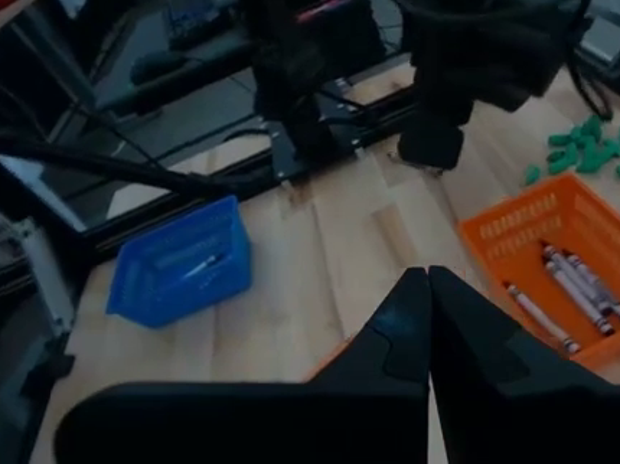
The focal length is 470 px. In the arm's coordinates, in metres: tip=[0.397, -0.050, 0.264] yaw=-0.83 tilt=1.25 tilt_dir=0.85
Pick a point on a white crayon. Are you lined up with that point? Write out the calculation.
White crayon: pixel (577, 296)
Going straight down, the gripper lands: below the image
Gap right in the image ≈ 0.077 m
Gap up in the image ≈ 0.173 m
Image right, in the arm's axes = (cos(yaw), sin(yaw)) = (cos(-0.83), sin(-0.83)) = (0.675, -0.738)
Image up, in the arm's axes = (-sin(yaw), cos(yaw)) = (0.738, 0.675)
Move = gap right · image right + gap up · image up = 0.077 · (0.675, -0.738) + 0.173 · (0.738, 0.675) = (0.180, 0.060) m
Goal = tip + move = (0.397, -0.050) + (0.180, 0.060) = (0.577, 0.010) m
Length of the move = √(0.180² + 0.060²) = 0.190 m
Lined up (within 0.02 m)? 0.190 ≥ 0.02, so no
